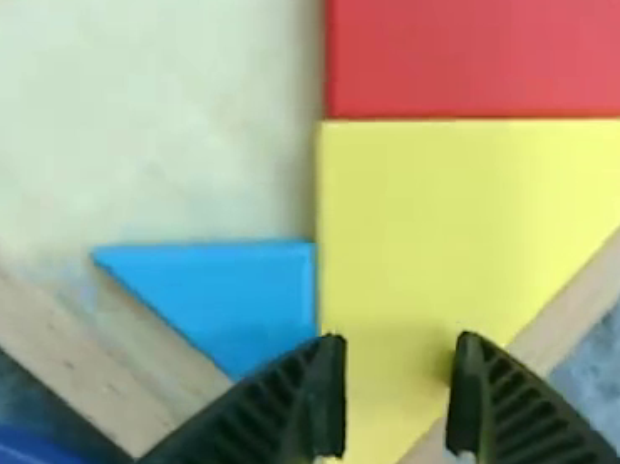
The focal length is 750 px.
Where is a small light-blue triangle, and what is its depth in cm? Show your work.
Position in the image: (217, 292)
Opposite edges: (204, 245), (208, 357)
Apparent span = √((208 − 204)² + (357 − 245)²) = 112 px
Real span ≈ 1.9 cm
Distance = focal length × real span ÷ apparent span = 750 × 1.9 ÷ 112 = 12.7 cm
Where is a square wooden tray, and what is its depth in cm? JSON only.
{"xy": [59, 84], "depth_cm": 12.1}
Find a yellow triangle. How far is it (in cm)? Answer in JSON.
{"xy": [459, 235], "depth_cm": 12.7}
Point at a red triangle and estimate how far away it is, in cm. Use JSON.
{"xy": [485, 0], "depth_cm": 12.4}
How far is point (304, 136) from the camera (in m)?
0.127
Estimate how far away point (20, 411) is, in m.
0.132
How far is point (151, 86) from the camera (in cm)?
12.3
